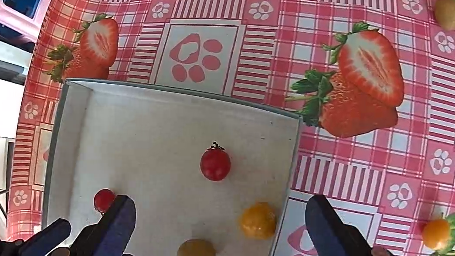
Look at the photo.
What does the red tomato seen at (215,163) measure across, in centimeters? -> Approx. 2.1 centimeters.
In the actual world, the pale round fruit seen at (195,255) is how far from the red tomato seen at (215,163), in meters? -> Approx. 0.065 meters.
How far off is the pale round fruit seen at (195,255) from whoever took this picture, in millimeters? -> Approx. 167 millimeters.
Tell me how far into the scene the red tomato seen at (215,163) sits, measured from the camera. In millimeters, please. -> Approx. 175 millimeters.
